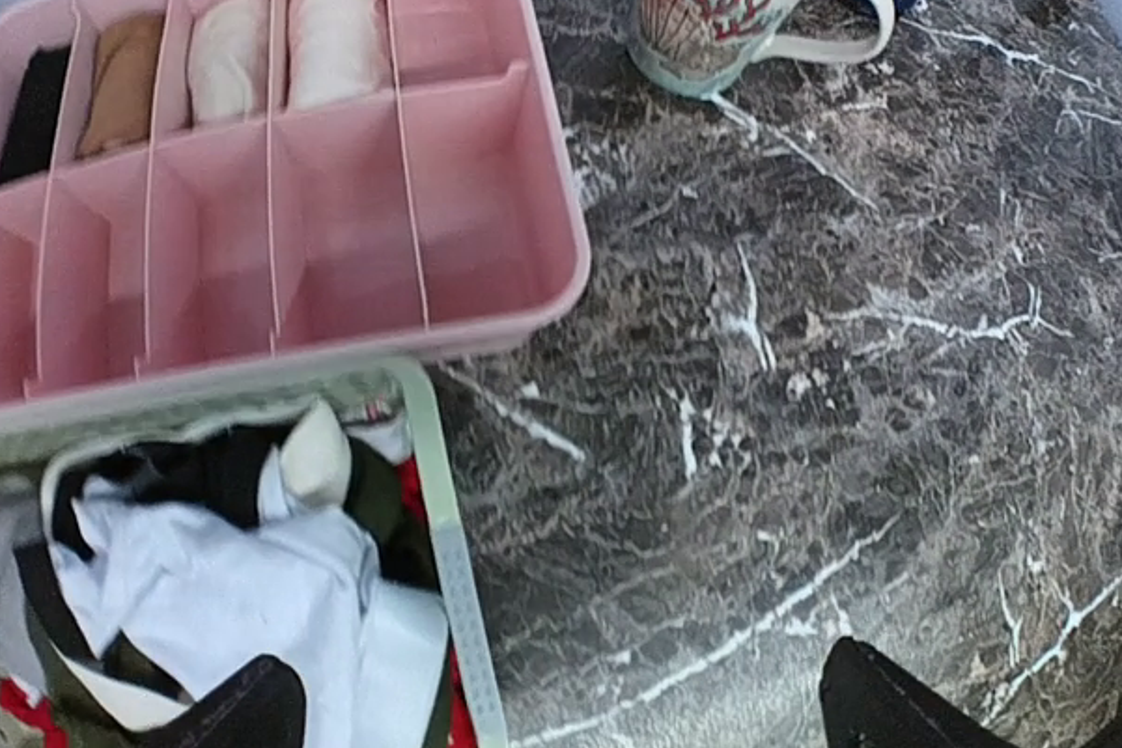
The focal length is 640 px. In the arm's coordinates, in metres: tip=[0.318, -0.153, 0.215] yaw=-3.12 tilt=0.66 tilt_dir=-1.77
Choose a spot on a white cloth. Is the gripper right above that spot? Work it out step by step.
White cloth: at (211, 586)
Spot straight below the gripper: (492, 567)
Offset right in the image ≈ -0.115 m
Offset up in the image ≈ -0.005 m
Image right, in the arm's axes = (cos(yaw), sin(yaw)) = (cos(-3.12), sin(-3.12)) = (-1.000, -0.022)
Image up, in the arm's axes = (-sin(yaw), cos(yaw)) = (0.022, -1.000)
Move = offset right * image right + offset up * image up = -0.115 * (-1.000, -0.022) + (-0.005) * (0.022, -1.000) = (0.115, 0.008) m
Goal = tip + move = (0.318, -0.153) + (0.115, 0.008) = (0.433, -0.145) m
Length of the move = sqrt(0.115^2 + 0.008^2) = 0.115 m
Lined up (within 0.02 m)? 0.115 >= 0.02, so no
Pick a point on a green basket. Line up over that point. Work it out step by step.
Green basket: at (443, 541)
Spot straight below the gripper: (492, 567)
Offset right in the image ≈ -0.022 m
Offset up in the image ≈ 0.017 m
Image right, in the arm's axes = (cos(yaw), sin(yaw)) = (cos(-3.12), sin(-3.12)) = (-1.000, -0.022)
Image up, in the arm's axes = (-sin(yaw), cos(yaw)) = (0.022, -1.000)
Move = offset right * image right + offset up * image up = -0.022 * (-1.000, -0.022) + 0.017 * (0.022, -1.000) = (0.022, -0.017) m
Goal = tip + move = (0.318, -0.153) + (0.022, -0.017) = (0.340, -0.170) m
Length of the move = sqrt(0.022^2 + (-0.017)^2) = 0.028 m
Lined up before moving (within 0.02 m)? 0.028 >= 0.02, so no
